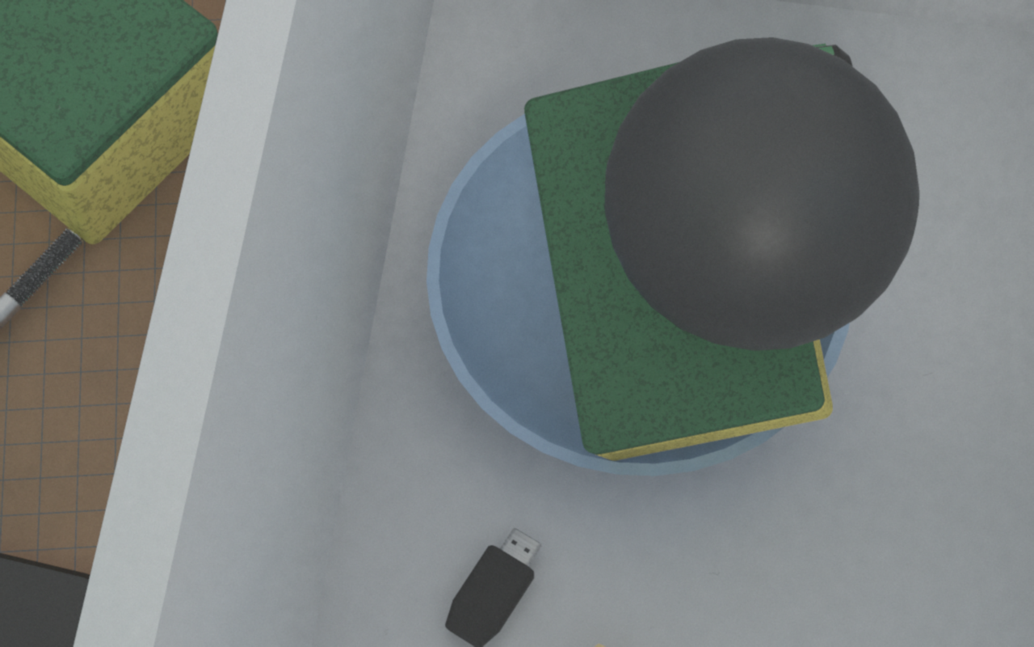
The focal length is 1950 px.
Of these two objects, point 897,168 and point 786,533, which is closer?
point 897,168

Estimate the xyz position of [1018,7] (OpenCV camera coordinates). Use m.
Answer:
(0.135, -0.085, 0.523)

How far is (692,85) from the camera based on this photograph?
0.389m

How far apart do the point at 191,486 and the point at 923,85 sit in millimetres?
285

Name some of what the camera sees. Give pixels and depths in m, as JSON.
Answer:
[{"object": "plug", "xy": [493, 589], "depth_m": 0.466}, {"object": "ball", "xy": [762, 194], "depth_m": 0.376}]

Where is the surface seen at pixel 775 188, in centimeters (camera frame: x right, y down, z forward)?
(5.0, -2.6, 37.6)

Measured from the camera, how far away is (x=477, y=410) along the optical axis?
492mm

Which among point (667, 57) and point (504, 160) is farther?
point (667, 57)

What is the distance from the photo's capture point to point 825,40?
20.96 inches

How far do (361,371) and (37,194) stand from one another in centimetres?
9.9

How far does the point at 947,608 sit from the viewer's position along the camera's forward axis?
1.547 ft

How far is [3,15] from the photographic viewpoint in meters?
0.493

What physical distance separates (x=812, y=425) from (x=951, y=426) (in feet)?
0.114

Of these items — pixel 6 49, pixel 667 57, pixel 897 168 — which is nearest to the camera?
pixel 897 168

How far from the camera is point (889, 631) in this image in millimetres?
469

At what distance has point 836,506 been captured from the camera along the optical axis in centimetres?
48.2

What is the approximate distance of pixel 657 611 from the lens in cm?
47.2

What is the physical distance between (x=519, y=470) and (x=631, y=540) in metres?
0.033
